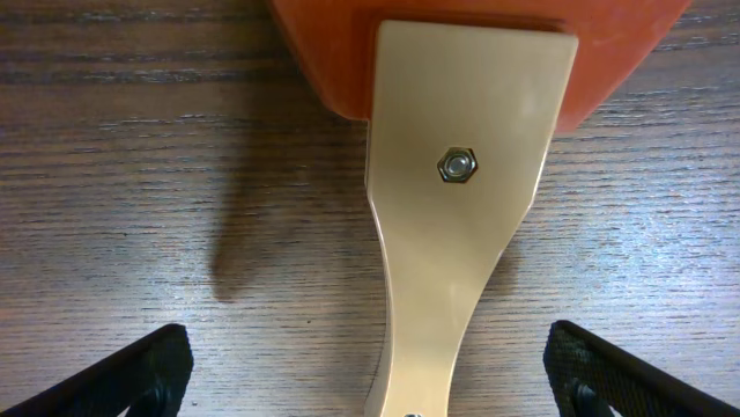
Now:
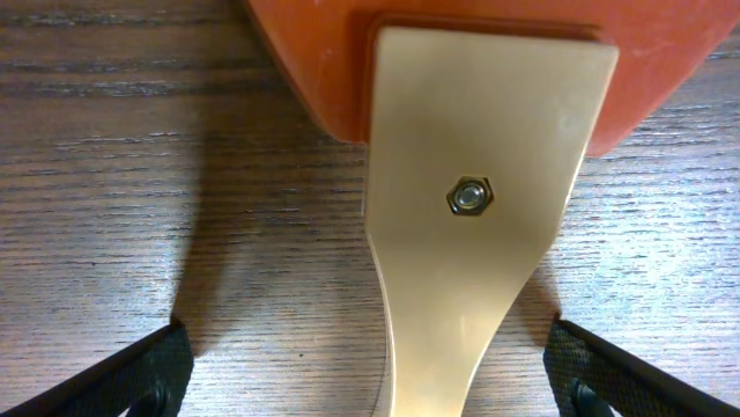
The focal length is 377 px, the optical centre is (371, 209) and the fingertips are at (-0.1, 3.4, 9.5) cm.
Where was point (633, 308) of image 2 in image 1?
[609, 278]
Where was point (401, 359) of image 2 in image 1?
[400, 326]
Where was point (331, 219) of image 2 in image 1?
[337, 193]
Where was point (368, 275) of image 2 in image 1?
[370, 245]
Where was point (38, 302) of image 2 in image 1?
[75, 270]
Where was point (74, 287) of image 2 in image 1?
[107, 256]
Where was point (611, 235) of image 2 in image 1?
[587, 209]
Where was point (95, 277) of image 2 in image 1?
[126, 247]
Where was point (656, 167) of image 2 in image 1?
[624, 146]
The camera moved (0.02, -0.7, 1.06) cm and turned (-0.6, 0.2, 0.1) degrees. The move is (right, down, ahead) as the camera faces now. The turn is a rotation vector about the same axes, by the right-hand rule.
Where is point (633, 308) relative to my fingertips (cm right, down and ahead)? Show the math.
Same point in image 1: (609, 278)
Lens distortion: small
Corrected for the turn = (609, 278) rotated by (0.6, -0.2, -0.1) degrees = (607, 273)
Shift in y = 273 − 308 = -35 px
Pixels from centre = 273 − 209 = 64 px
Depth = (focal length × move down − pixels from centre × move ahead) ÷ shift = (377 × (-0.7) − 64 × 1.06) ÷ (-35) = (-263.9 − 67.84) ÷ (-35) = -331.74 ÷ (-35) = 9.5 cm
Right of the camera = (x − centre x) × depth ÷ focal length = (633 − 371) × 9.5 ÷ 377 = 6.6 cm
Down from the camera = (y − centre y) × depth ÷ focal length = (308 − 209) × 9.5 ÷ 377 = 2.5 cm
Offset = (right, down, depth) − fingertips = (6.6, 2.5, 9.5) − (-0.1, 3.4, 9.5) = (6.7, -0.9, 0.0) cm
Between the fingers? no
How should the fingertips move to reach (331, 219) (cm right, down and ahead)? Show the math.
Same point in image 1: (337, 193)
Lens distortion: small
Corrected for the turn = (337, 193) rotated by (0.6, -0.2, -0.1) degrees = (336, 189)
Shift in y = 189 − 219 = -30 px
Pixels from centre = 189 − 209 = -20 px
Depth = (focal length × move down − pixels from centre × move ahead) ÷ shift = (377 × (-0.7) − (-20) × 1.06) ÷ (-30) = (-263.9 − (-21.2)) ÷ (-30) = -242.7 ÷ (-30) = 8.1 cm
Right of the camera = (x − centre x) × depth ÷ focal length = (331 − 371) × 8.1 ÷ 377 = -0.9 cm
Down from the camera = (y − centre y) × depth ÷ focal length = (219 − 209) × 8.1 ÷ 377 = 0.2 cm
Offset = (right, down, depth) − fingertips = (-0.9, 0.2, 8.1) − (-0.1, 3.4, 9.5) = (-0.8, -3.2, -1.4) cm
Between the fingers? no
